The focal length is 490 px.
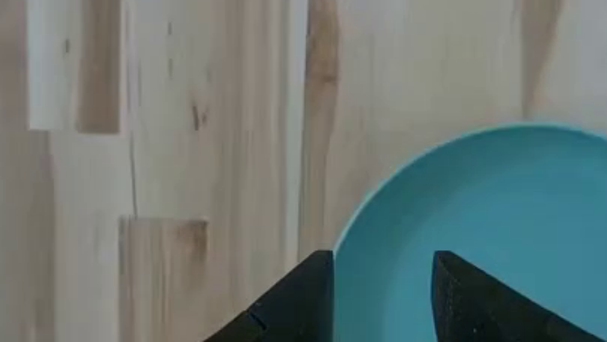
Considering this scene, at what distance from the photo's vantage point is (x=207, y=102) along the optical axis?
0.237 metres

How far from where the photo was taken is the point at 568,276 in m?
0.225

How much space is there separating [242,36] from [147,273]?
124mm

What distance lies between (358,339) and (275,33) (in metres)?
0.152

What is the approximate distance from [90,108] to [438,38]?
0.169 meters

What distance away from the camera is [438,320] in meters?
0.095

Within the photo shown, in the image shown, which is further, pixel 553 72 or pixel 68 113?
pixel 68 113

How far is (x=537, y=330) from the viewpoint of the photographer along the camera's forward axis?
0.065 meters

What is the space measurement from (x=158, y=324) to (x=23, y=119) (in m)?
0.119

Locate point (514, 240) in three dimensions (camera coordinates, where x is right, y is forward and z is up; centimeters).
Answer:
(10.2, 22.5, -3.4)

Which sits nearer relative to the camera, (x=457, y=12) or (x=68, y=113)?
(x=457, y=12)

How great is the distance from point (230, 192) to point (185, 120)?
0.040 metres

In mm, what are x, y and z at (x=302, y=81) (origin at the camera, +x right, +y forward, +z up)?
(0, 232, 42)

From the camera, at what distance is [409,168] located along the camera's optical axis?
221 mm

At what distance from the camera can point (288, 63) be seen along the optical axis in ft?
0.763

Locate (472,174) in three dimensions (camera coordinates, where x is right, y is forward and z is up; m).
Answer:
(0.080, 0.222, -0.002)

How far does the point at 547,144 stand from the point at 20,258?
0.860ft

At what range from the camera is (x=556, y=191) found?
0.221 metres

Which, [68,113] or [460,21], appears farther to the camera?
[68,113]

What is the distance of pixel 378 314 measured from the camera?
0.232 metres

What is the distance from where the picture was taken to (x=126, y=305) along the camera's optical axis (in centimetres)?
24.8
